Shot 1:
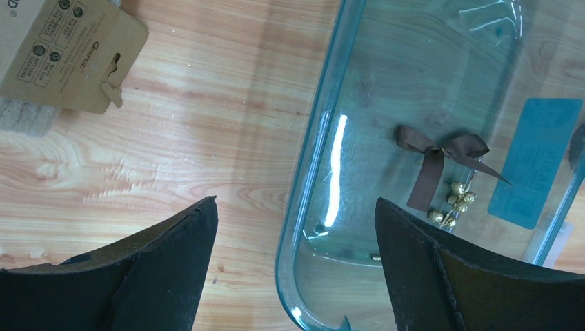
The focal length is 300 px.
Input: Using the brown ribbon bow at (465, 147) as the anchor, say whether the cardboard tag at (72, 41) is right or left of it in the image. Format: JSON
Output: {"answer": "left"}
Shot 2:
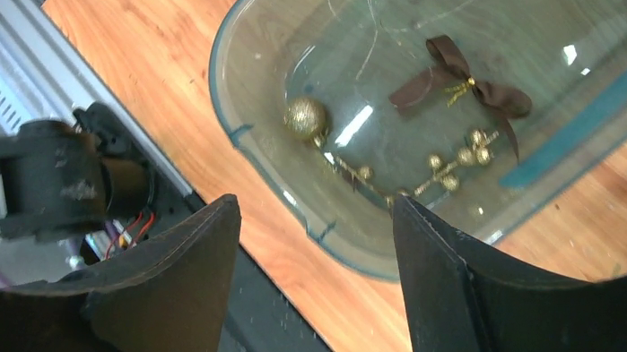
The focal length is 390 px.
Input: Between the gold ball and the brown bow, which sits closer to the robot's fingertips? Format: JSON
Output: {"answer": "gold ball"}
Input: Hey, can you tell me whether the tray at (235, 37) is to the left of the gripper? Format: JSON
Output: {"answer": true}
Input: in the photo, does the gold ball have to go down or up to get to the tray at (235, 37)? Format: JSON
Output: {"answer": "up"}
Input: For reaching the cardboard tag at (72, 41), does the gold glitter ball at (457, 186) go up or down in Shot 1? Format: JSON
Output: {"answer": "up"}
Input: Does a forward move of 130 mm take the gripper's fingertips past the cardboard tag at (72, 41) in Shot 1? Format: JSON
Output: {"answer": true}
